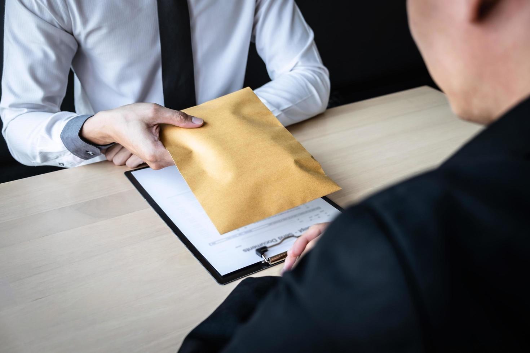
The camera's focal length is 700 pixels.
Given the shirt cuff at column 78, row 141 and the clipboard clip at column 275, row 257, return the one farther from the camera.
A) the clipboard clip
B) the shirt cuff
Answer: B
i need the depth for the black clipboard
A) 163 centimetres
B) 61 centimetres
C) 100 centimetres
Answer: C
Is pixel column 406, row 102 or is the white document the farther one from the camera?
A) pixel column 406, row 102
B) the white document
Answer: A
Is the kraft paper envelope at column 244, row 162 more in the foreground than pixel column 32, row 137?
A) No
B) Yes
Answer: B
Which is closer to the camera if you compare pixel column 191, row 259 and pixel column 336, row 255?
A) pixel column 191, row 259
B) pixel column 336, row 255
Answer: B
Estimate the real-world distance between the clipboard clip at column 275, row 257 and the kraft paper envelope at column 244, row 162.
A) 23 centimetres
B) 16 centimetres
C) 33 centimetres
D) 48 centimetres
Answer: B
